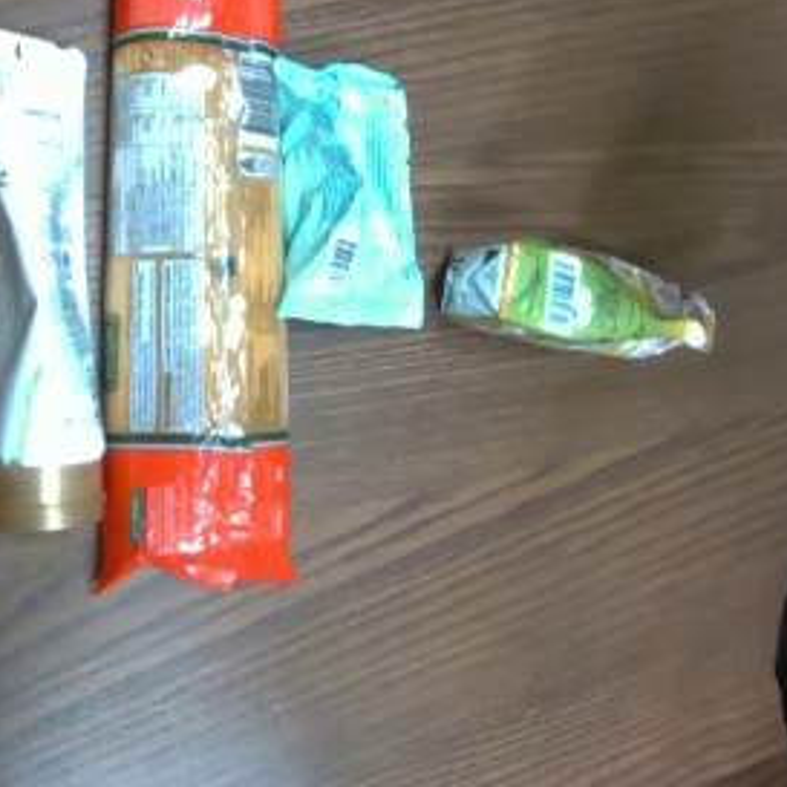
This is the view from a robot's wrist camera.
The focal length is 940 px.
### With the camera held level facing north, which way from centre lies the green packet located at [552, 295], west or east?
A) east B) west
A

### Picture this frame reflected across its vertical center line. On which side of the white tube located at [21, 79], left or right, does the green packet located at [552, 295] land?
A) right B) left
B

